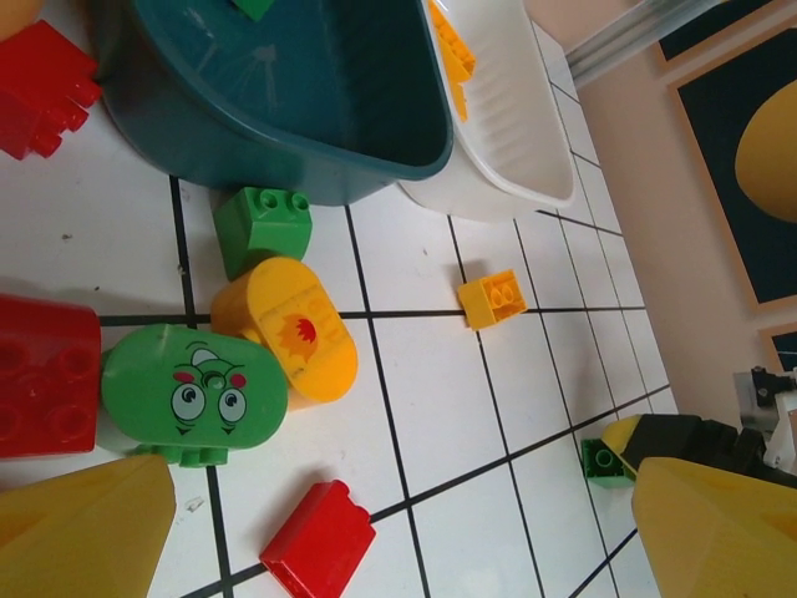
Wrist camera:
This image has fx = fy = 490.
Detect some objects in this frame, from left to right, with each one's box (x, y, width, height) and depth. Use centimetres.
red toy block: [0, 294, 101, 163], 13.3 cm
red toy block: [0, 21, 102, 138], 15.4 cm
teal plastic bin: [90, 0, 362, 206], 29.8 cm
green toy block with face: [101, 325, 187, 142], 15.8 cm
yellow rounded toy block: [212, 257, 145, 145], 19.4 cm
green toy block: [214, 187, 99, 93], 20.1 cm
red toy block: [260, 481, 116, 117], 19.1 cm
white plastic bin: [402, 0, 172, 222], 41.7 cm
small yellow toy block: [428, 0, 49, 81], 39.1 cm
small yellow toy block: [451, 83, 17, 39], 38.3 cm
small yellow toy block: [457, 270, 70, 60], 31.9 cm

